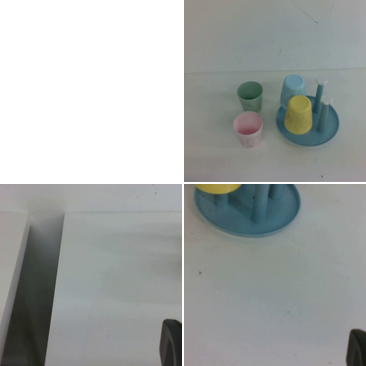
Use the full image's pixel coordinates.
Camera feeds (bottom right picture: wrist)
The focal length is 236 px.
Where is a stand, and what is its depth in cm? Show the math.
Location: (247, 219)
Edge pixels: (199, 210), (298, 210)
Apparent span = 298 − 199 = 99 px
True span ≈ 17.2 cm
Distance from the camera = focal length × true span / apparent span = 236 × 17.2 / 99 = 41.0 cm
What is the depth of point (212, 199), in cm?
41.0
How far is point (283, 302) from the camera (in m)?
0.337
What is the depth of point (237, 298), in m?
0.329
